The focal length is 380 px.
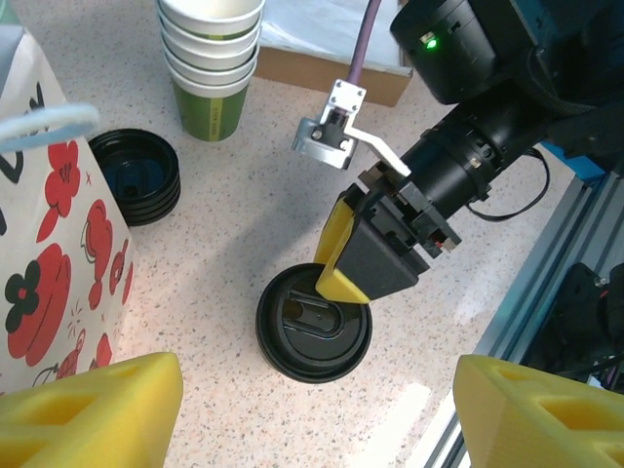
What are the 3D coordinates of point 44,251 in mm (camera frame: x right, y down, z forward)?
(-125, 8, 176)

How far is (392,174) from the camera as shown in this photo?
0.250 meters

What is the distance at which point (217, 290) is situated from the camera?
1.258 ft

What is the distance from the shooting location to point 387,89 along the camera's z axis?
0.513 meters

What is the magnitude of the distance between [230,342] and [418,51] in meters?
0.293

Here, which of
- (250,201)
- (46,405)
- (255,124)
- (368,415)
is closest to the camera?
(46,405)

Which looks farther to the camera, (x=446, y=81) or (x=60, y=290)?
(x=446, y=81)

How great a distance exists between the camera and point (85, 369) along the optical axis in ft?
0.840

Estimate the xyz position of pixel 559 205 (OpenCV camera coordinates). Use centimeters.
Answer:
(36.2, -4.1, 55.1)

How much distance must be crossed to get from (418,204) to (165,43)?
0.264 m

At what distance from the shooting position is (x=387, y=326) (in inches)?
16.16

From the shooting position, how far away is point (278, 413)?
0.351 meters

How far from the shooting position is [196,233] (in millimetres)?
402

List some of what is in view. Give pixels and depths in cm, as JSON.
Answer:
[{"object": "paper bag", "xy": [58, 262], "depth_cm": 19.3}]

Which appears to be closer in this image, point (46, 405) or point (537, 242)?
point (46, 405)

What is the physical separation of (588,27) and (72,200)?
1.013ft

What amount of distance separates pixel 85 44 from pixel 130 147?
19.7cm

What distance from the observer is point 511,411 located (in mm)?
67
